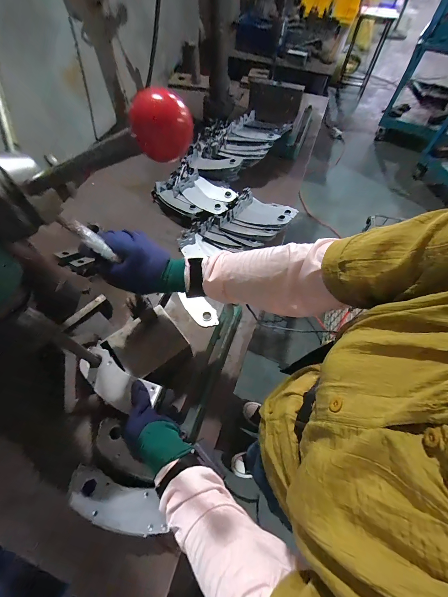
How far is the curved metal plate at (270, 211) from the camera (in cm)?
83.5
